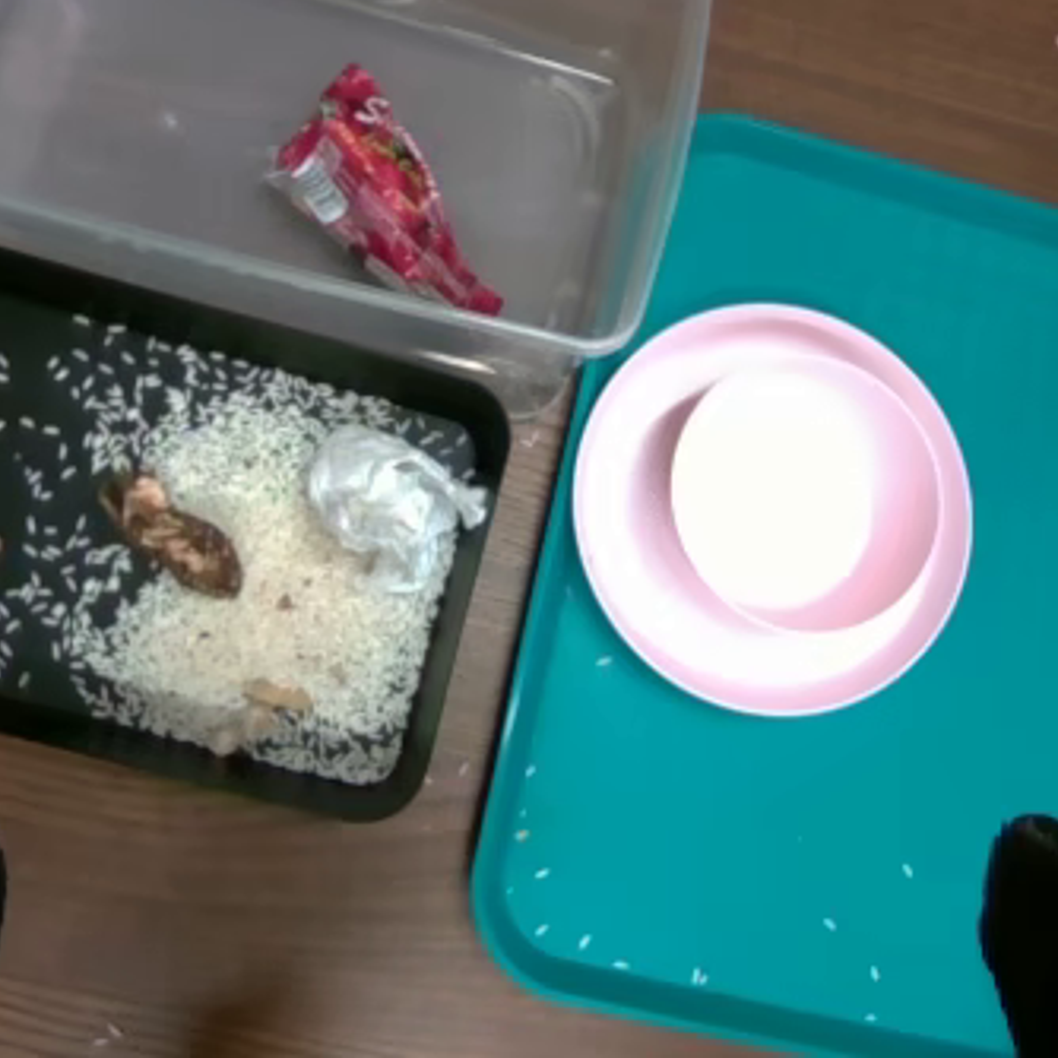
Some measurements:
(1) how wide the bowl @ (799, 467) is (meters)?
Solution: 0.12 metres
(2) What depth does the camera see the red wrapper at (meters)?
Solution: 0.46 metres
